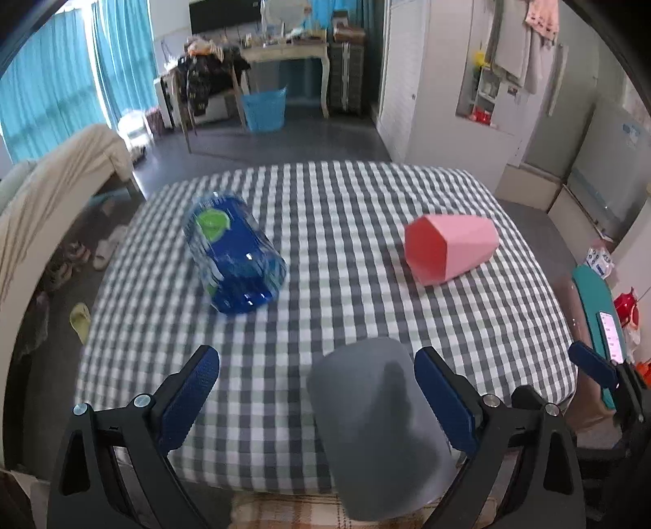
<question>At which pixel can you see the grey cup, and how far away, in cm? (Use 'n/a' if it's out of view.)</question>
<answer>(378,439), 10.3cm</answer>
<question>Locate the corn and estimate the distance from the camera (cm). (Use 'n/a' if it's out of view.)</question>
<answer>n/a</answer>
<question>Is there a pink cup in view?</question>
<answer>yes</answer>
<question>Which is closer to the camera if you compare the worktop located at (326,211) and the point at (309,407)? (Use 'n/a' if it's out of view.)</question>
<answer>The point at (309,407) is closer.</answer>
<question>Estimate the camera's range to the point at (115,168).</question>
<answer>Its depth is about 101.7cm.</answer>
